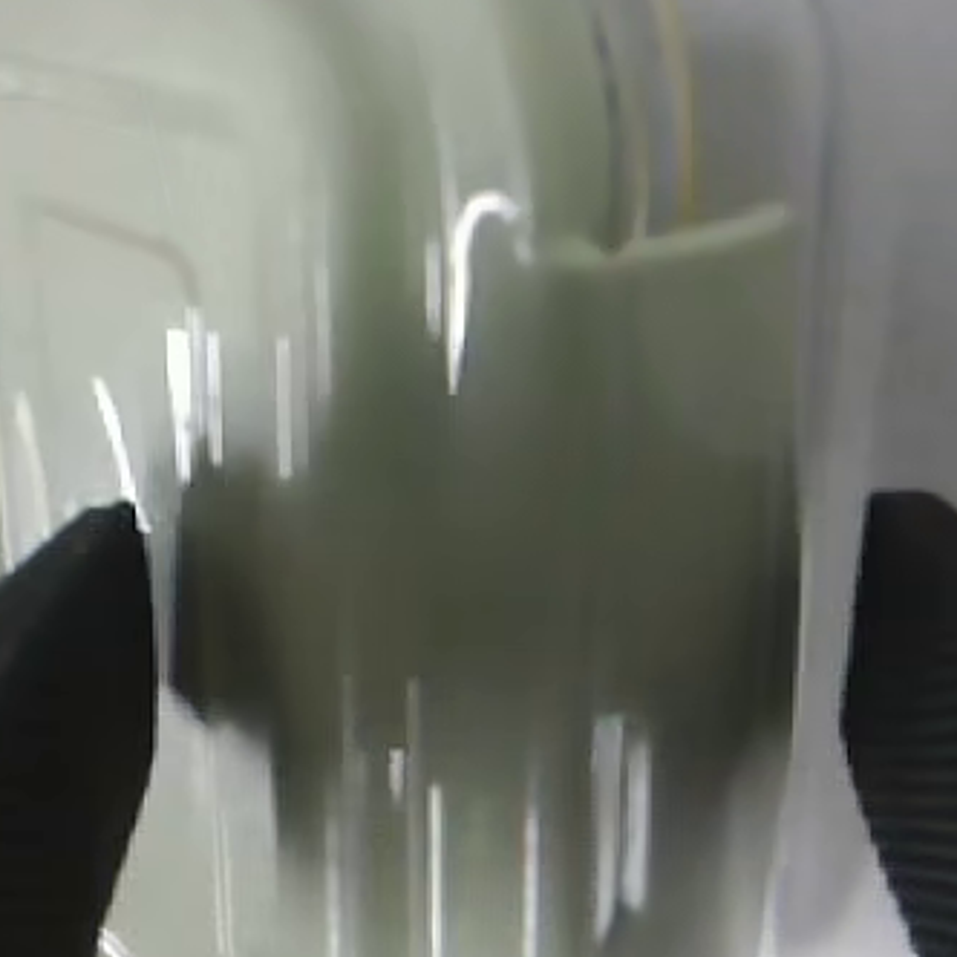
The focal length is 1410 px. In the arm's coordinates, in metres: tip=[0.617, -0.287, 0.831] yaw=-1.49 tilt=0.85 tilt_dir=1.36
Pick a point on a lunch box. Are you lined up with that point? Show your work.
Lunch box: pixel (364, 404)
Where the gripper would land if it went straight down: (497, 593)
Offset right in the picture ~ 0.008 m (measured in the arm's xy plane; from this camera angle, the point appears left of the landing spot)
Offset up in the picture ~ 0.022 m
Picture right, in the arm's axes = (cos(yaw), sin(yaw)) = (cos(-1.49), sin(-1.49)) = (0.081, -0.997)
Picture up, in the arm's axes = (-sin(yaw), cos(yaw)) = (0.997, 0.081)
Move = offset right * picture right + offset up * picture up = 0.008 * (0.081, -0.997) + 0.022 * (0.997, 0.081) = (0.023, -0.006) m
Target = tip + move = (0.617, -0.287) + (0.023, -0.006) = (0.640, -0.293) m
Distance to move = sqrt(0.023**2 + (-0.006)**2) = 0.024 m
Lined up (within 0.02 m)? 0.024 >= 0.02, so no
